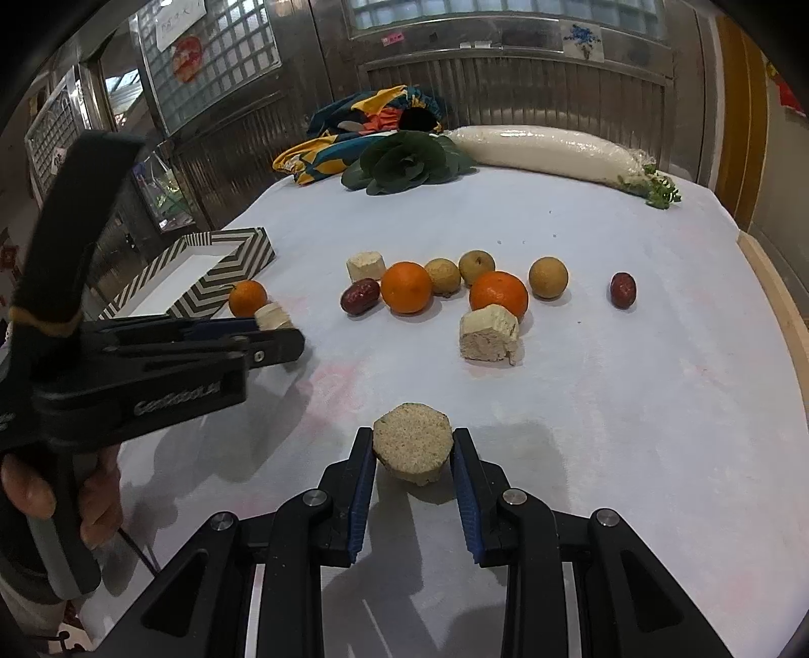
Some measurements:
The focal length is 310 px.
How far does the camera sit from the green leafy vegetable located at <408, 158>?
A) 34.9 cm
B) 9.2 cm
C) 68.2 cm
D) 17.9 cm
A)
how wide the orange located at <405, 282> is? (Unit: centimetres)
3.1 cm
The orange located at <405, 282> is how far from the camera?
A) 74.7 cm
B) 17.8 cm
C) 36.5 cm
B)
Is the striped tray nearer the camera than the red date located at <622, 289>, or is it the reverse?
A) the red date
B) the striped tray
A)
